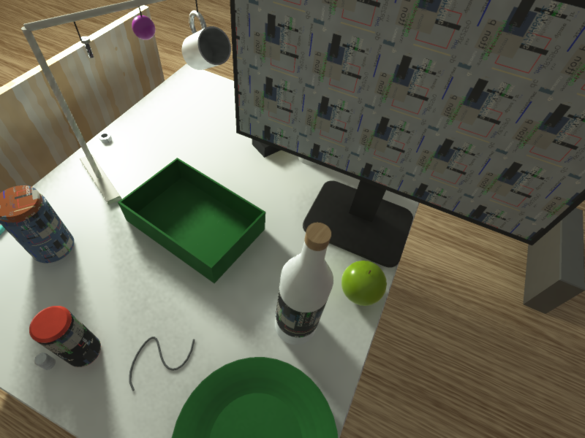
Seen from the camera, the cylinder at (44, 360) lies at a depth of 574 mm.
The scene depth at the bottle at (304, 287) is 491 mm.
Measured from the camera, the spot at (241, 415) is 577 mm away.
The jar at (34, 224) sits 617 mm from the camera.
Checking the spot at (243, 170) against the spot at (499, 227), the one with less depth is the spot at (499, 227).
Seen from the camera, of the ball at (143, 27) and the spot at (476, 340) the further one is the spot at (476, 340).
